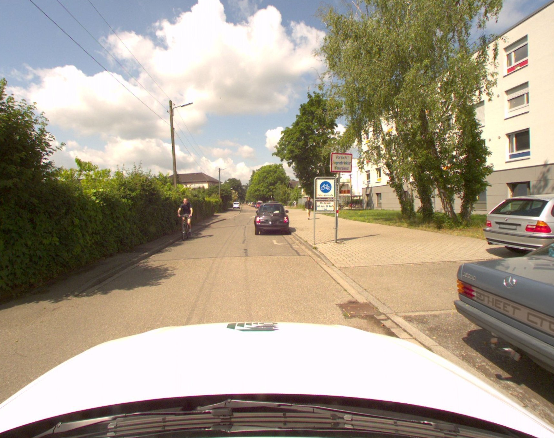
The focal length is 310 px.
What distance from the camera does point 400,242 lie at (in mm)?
9737

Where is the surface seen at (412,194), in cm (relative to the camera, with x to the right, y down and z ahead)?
(730, -133, 1780)

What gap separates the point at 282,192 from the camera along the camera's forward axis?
79.8 meters

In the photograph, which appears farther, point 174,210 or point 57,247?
point 174,210

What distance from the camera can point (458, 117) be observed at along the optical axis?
410 inches

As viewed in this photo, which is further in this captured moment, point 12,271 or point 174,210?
point 174,210

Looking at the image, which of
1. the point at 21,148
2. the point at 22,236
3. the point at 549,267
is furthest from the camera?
the point at 22,236

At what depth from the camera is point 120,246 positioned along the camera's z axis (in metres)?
9.65

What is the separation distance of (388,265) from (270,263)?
2642 mm

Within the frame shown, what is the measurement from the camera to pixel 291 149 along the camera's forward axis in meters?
34.5

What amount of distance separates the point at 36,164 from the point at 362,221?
53.4 ft

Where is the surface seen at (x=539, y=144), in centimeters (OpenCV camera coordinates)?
(1530, -439, 1979)

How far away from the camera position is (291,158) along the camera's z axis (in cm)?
3806

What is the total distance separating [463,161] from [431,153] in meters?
1.08

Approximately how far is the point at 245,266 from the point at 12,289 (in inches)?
175

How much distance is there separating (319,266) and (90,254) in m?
5.88

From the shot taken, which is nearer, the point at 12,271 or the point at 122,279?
the point at 12,271

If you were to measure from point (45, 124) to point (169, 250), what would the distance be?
588 centimetres

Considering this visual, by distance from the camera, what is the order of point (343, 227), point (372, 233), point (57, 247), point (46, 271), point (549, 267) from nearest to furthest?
point (549, 267), point (46, 271), point (57, 247), point (372, 233), point (343, 227)

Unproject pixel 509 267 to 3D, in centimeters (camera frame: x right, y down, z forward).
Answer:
(191, 39, 280)

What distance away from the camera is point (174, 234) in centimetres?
1510

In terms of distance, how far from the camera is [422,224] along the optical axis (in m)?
14.4

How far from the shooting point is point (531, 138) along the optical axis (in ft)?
66.1
